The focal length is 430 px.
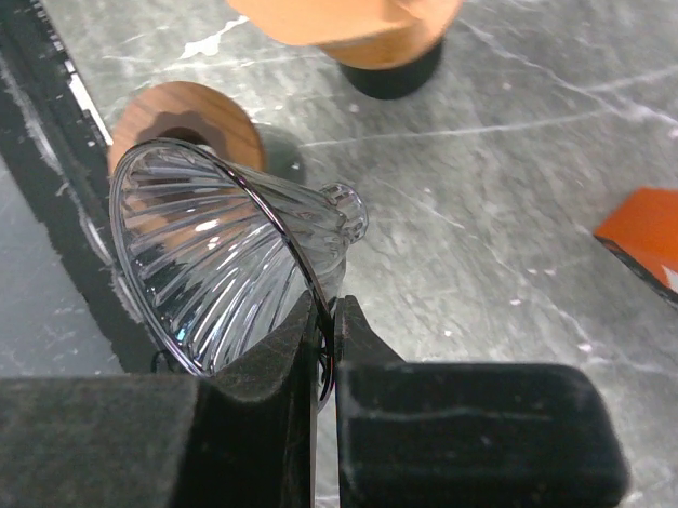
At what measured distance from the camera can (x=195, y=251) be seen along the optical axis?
0.186 m

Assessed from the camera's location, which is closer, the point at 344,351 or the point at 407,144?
the point at 344,351

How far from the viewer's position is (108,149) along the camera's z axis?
0.421 metres

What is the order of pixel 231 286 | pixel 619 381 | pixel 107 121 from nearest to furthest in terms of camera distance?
pixel 231 286 < pixel 619 381 < pixel 107 121

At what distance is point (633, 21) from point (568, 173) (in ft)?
0.414

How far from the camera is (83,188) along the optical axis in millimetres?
431

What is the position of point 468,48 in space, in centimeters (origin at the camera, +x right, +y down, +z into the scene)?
(10.9, -17.3, 35.1)

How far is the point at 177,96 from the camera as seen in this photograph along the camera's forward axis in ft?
0.825

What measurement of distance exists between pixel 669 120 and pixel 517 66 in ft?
0.427

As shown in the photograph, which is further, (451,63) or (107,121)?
(107,121)

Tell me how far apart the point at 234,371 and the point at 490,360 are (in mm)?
360

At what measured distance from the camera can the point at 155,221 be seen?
17.5cm

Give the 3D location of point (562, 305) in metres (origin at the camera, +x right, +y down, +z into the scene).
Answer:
(0.200, 0.046, 0.374)

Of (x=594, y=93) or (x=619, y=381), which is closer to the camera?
(x=594, y=93)

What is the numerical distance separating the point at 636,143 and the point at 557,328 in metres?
0.170

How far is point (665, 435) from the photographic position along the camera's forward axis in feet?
1.243

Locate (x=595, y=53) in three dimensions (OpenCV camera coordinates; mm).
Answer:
(208, -163, 335)

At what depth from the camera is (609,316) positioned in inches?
14.52

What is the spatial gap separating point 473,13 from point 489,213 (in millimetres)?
167

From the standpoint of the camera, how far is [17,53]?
41.8 centimetres

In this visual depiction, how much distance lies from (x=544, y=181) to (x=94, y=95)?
428 mm

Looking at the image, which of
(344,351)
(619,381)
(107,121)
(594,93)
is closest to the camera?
(344,351)

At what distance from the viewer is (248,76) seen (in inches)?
15.19
